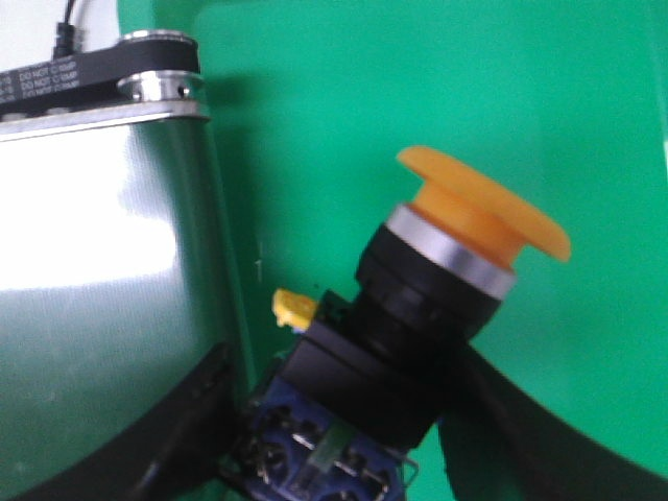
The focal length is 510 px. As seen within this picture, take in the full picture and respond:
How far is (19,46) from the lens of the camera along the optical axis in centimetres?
22.8

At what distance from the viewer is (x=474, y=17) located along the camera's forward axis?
0.819 ft

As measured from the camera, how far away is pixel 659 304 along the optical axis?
10.19 inches

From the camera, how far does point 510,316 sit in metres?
0.257

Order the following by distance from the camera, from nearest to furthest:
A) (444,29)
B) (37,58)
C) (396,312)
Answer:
1. (396,312)
2. (37,58)
3. (444,29)

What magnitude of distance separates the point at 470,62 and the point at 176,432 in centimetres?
22.6

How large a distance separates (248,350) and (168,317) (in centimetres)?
4.1

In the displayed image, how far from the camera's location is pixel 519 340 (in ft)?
0.844

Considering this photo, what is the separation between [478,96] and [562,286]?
0.103 m

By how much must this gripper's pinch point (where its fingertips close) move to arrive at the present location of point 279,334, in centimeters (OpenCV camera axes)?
(-2.7, 1.3, 12.5)

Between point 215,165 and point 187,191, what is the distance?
2.0cm

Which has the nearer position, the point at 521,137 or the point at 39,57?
the point at 39,57

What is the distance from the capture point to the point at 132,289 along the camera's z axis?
16.8cm

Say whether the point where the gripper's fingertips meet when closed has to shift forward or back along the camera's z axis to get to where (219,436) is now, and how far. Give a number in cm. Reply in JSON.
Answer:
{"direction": "back", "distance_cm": 2.4}

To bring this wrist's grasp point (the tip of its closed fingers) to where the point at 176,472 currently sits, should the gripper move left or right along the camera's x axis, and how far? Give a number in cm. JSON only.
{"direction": "left", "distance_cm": 2.4}

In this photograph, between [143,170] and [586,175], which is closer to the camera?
[143,170]

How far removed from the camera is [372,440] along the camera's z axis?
100 millimetres

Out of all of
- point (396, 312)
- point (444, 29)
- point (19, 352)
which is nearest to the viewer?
point (396, 312)

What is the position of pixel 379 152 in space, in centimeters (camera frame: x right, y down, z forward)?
(2.3, -4.1, 24.7)

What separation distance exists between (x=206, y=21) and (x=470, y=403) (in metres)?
0.210

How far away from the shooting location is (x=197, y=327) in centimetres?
17.1

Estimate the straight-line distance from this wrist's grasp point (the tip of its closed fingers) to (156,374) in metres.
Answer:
0.080

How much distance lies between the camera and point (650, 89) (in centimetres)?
25.4

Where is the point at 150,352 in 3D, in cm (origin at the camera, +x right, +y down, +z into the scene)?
(-5.9, 3.7, 16.8)

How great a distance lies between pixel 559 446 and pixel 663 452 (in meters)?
0.246

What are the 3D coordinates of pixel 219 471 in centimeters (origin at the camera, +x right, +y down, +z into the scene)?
(-2.0, 4.2, 9.3)

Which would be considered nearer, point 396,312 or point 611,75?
point 396,312
